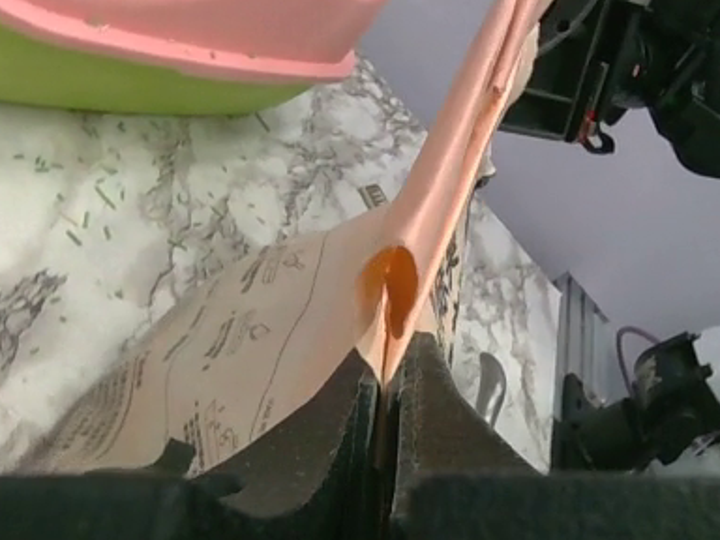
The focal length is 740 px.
| point column 81, row 165 camera range (centimeters) | 41.7 |
| nearer of point column 261, row 10 and point column 460, row 462 | point column 460, row 462 |
| point column 644, row 216 z-depth (centimeters) | 88.3 |
